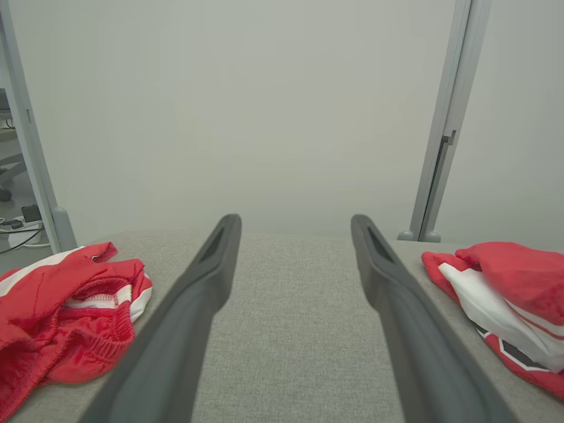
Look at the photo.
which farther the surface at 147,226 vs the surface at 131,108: the surface at 147,226
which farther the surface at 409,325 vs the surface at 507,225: the surface at 507,225
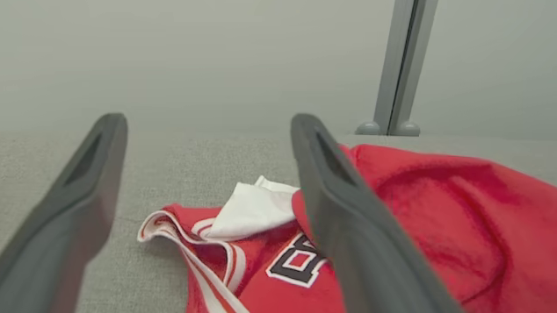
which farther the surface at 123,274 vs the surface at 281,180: the surface at 281,180
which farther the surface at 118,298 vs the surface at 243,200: the surface at 243,200
